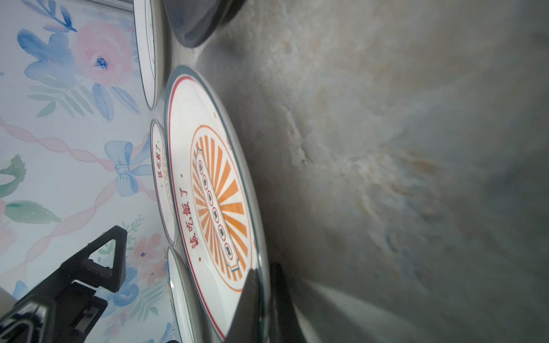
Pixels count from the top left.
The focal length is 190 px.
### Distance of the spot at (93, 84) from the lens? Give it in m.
Approximately 0.475 meters.

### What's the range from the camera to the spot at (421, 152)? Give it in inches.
1.8 inches.

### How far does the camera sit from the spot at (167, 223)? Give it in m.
That's 0.323 meters.

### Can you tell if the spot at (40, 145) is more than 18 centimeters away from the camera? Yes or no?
Yes

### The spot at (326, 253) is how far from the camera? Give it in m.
Roughly 0.071 meters.

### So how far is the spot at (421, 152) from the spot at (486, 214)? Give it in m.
Just about 0.016 meters.

